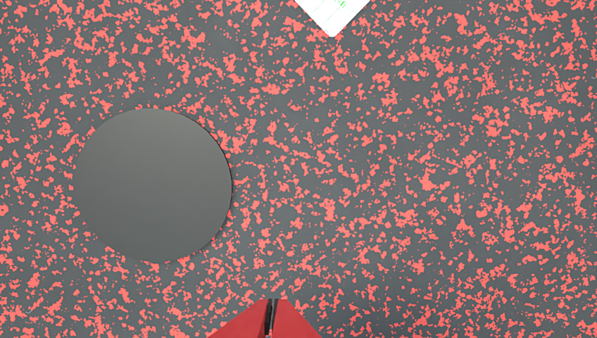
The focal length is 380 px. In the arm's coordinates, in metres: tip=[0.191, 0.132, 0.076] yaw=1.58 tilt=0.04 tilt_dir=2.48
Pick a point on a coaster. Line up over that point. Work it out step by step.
Coaster: at (153, 184)
Where the gripper would land: (280, 226)
Offset right in the image ≈ -0.080 m
Offset up in the image ≈ 0.030 m
Image right, in the arm's axes = (cos(yaw), sin(yaw)) = (cos(1.58), sin(1.58)) = (-0.009, 1.000)
Image up, in the arm's axes = (-sin(yaw), cos(yaw)) = (-1.000, -0.009)
Move = offset right × image right + offset up × image up = -0.080 × (-0.009, 1.000) + 0.030 × (-1.000, -0.009) = (-0.029, -0.080) m
Target = tip + move = (0.191, 0.132) + (-0.029, -0.080) = (0.162, 0.052) m
Distance to move = √((-0.029)² + (-0.080)²) = 0.085 m
Lined up already (within 0.02 m)? 0.085 ≥ 0.02, so no
